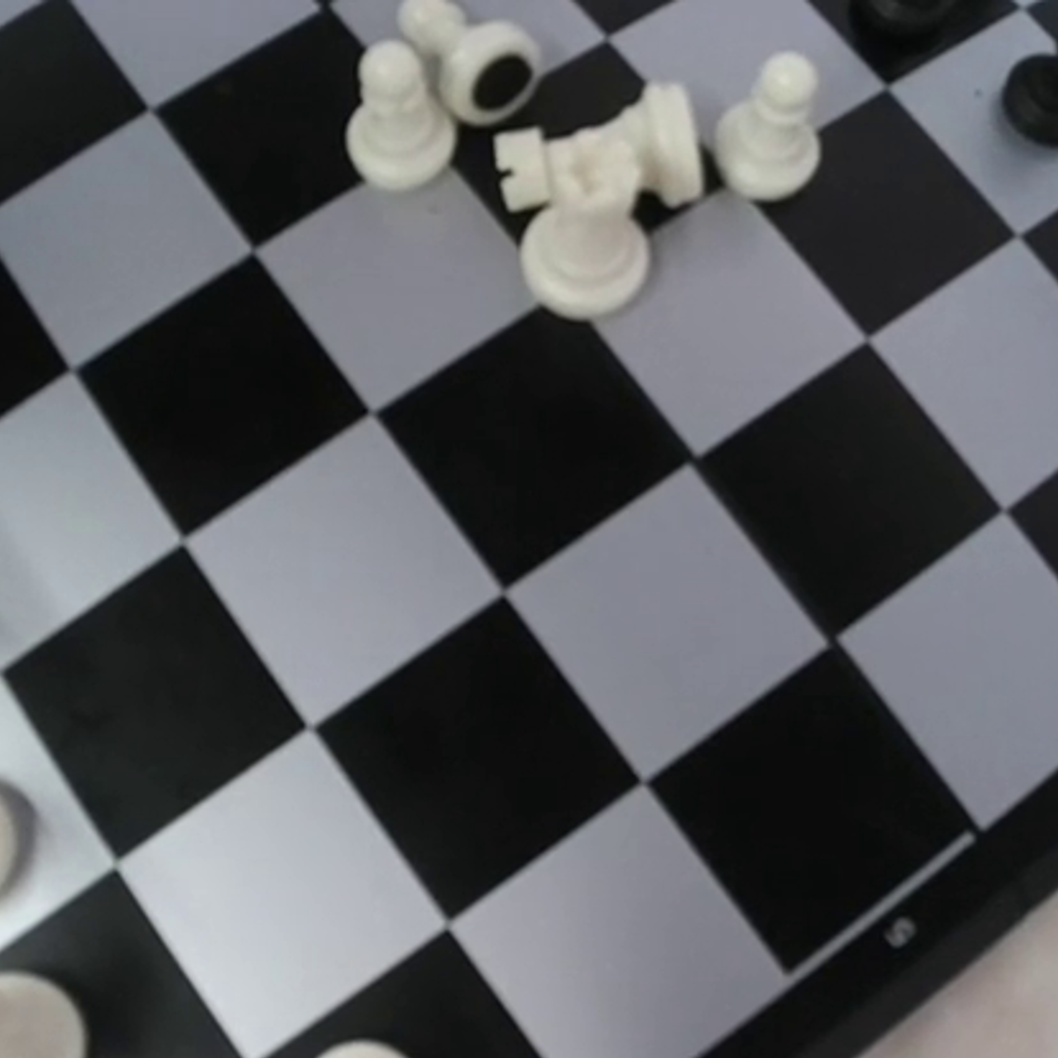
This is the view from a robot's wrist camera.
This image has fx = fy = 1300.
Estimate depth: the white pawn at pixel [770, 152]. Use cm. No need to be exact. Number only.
18
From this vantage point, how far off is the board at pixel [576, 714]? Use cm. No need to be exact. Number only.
17
